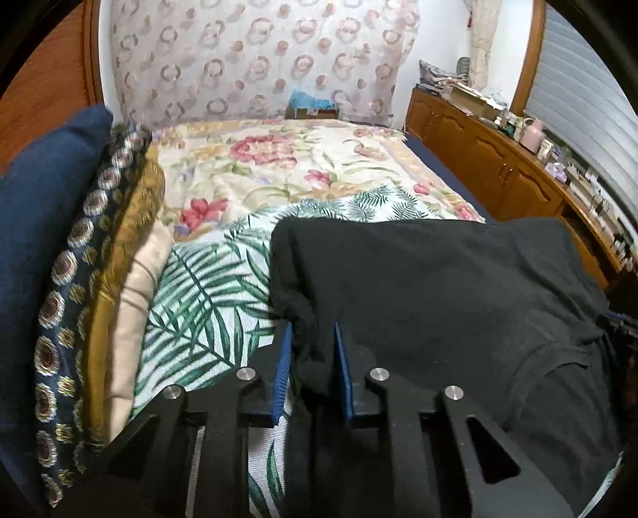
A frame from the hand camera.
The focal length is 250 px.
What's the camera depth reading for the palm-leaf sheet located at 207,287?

148 millimeters

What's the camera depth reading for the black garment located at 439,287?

151 millimeters

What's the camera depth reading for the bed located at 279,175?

696 millimeters

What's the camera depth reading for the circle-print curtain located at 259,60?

1184 millimeters

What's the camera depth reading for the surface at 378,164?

839 millimeters

